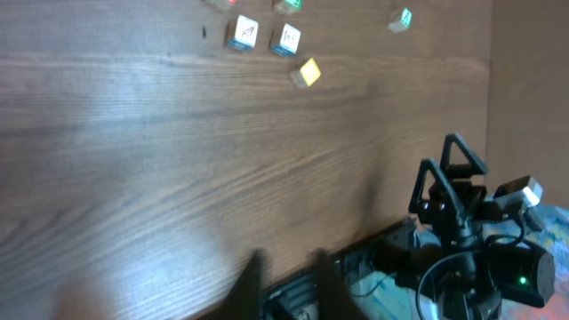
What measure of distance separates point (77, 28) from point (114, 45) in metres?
0.035

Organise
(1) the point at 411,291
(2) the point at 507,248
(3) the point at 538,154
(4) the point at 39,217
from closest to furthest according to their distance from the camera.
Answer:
(4) the point at 39,217
(2) the point at 507,248
(1) the point at 411,291
(3) the point at 538,154

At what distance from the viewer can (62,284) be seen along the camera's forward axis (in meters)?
0.322

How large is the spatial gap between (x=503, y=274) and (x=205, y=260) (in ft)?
1.343

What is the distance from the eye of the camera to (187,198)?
1.280 ft

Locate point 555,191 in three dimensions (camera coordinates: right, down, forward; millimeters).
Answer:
(785, 90, 832)

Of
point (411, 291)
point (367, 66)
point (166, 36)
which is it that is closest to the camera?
point (166, 36)

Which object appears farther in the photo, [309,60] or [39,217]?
[309,60]

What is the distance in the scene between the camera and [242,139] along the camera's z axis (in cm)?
42.6

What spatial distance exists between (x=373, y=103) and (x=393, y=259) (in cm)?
29.9

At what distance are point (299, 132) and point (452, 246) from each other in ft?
0.955

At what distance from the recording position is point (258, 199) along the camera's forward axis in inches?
17.84

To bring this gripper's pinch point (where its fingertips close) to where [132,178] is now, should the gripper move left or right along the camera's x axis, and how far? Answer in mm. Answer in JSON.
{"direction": "left", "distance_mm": 185}

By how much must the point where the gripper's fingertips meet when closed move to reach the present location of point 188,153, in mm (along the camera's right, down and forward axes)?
(-127, -43, 289)

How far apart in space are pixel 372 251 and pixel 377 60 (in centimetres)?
37.8

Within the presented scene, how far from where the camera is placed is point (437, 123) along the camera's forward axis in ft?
2.355

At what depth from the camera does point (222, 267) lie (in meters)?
0.433

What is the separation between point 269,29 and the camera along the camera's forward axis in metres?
0.428

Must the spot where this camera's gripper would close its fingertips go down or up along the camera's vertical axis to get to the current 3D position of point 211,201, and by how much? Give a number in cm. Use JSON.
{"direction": "down", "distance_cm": 2.4}

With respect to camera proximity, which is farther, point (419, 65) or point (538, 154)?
point (538, 154)

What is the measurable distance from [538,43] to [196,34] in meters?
0.917

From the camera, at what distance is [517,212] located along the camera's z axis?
1.172ft

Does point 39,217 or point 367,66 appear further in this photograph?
point 367,66

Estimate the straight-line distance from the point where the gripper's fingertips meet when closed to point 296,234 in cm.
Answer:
42.2

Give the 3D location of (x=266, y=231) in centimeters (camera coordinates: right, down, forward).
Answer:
(-3.1, 11.5, 46.9)

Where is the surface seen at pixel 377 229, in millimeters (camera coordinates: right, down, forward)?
(201, 151, 631)

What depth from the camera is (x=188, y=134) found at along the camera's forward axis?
38.1 centimetres
